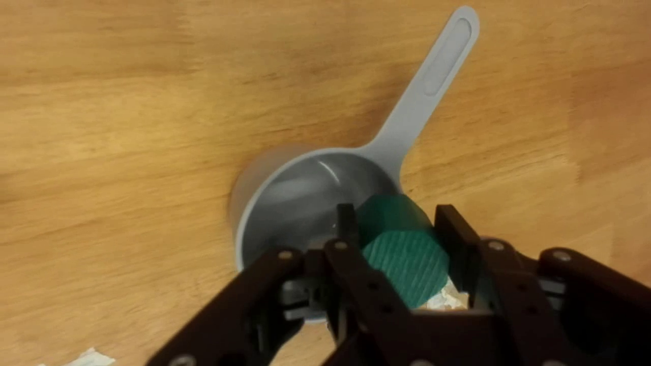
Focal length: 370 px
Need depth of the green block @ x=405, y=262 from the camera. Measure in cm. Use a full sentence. In this image, the depth of the green block @ x=405, y=262 is roughly 14.6 cm.
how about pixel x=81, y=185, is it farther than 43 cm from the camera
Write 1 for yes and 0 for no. 0
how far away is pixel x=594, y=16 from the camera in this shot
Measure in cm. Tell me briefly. Along the camera's viewing axis, pixel x=594, y=16 is 28.6 cm out.
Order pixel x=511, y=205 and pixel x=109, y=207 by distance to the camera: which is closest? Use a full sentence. In the depth comparison of pixel x=511, y=205 and pixel x=109, y=207, the closer one is pixel x=109, y=207.
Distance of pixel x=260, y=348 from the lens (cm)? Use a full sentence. Seen from the camera, pixel x=260, y=348 lies at a depth of 9.7 cm.
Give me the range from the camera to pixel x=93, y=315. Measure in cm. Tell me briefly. The scene depth at pixel x=93, y=315 is 19.7 cm.
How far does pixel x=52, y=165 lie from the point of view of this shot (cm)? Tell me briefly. The distance between the lens and pixel x=52, y=165 is 17.3 cm.
